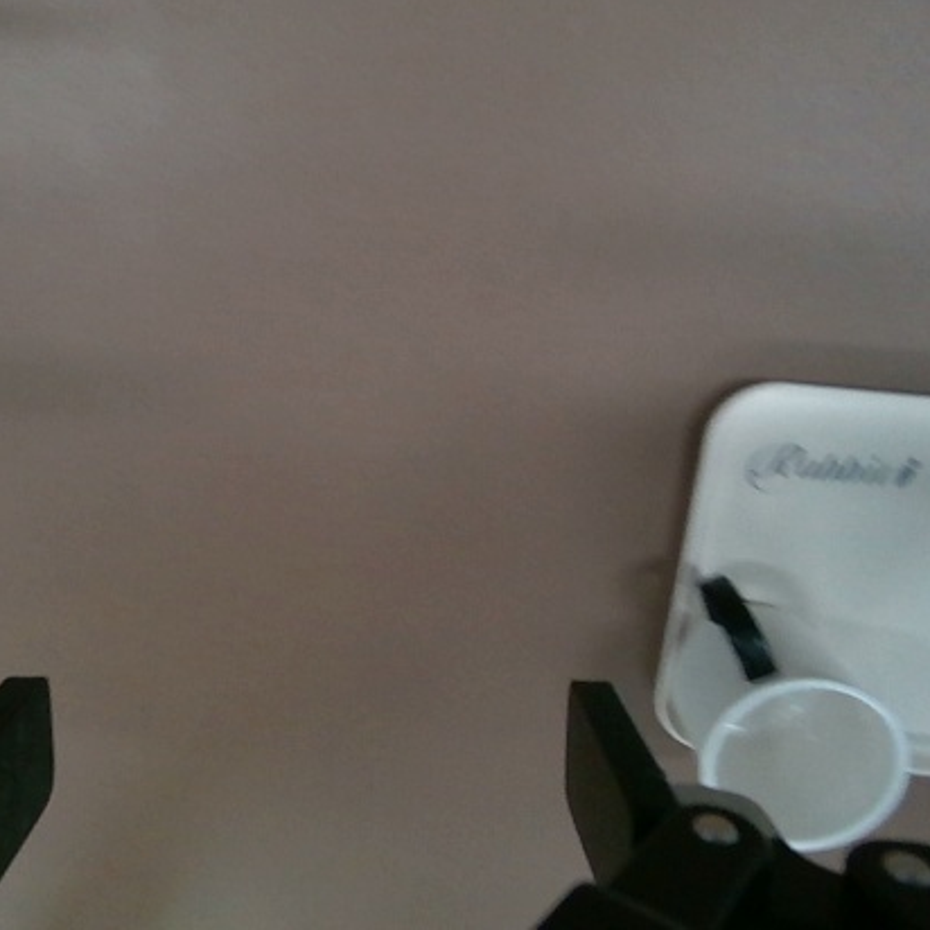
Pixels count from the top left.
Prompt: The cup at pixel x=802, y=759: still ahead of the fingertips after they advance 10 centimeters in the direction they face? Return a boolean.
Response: true

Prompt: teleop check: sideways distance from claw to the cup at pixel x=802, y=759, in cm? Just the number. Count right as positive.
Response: +24.6

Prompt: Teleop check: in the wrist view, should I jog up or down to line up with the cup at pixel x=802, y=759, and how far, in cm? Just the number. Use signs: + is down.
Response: +15.9

